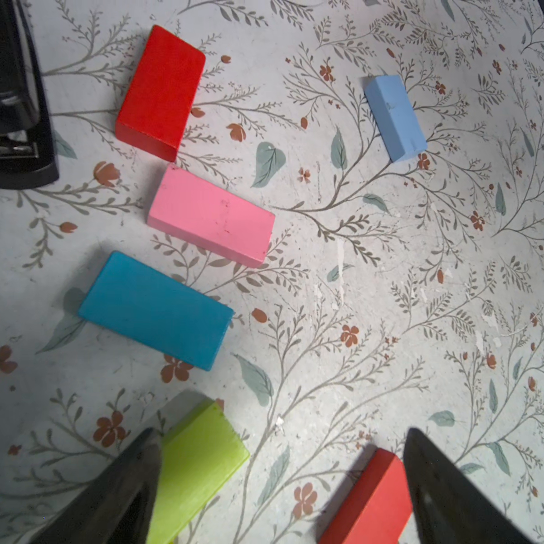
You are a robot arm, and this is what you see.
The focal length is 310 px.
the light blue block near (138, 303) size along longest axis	0.059 metres.
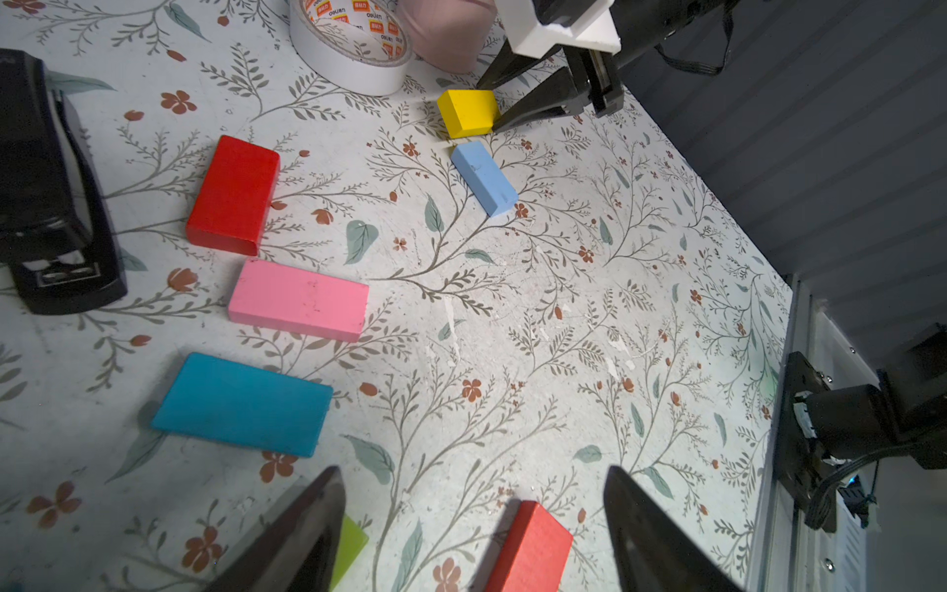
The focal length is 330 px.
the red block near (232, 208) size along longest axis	0.061 metres.
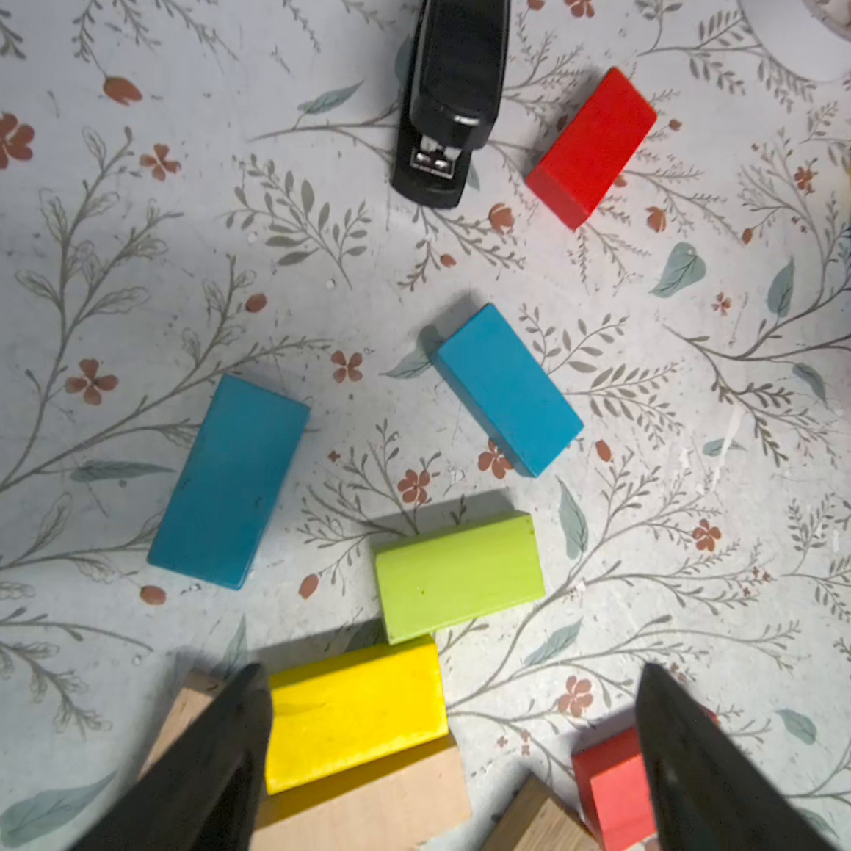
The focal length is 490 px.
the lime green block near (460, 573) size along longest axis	0.059 metres.
